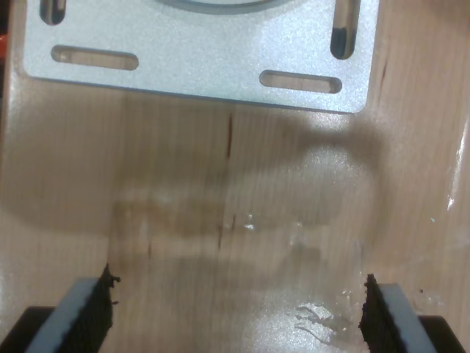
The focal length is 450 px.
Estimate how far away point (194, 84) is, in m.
0.17
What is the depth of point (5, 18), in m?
0.17
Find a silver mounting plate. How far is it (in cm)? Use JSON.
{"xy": [198, 51], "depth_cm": 17.2}
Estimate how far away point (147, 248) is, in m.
0.18
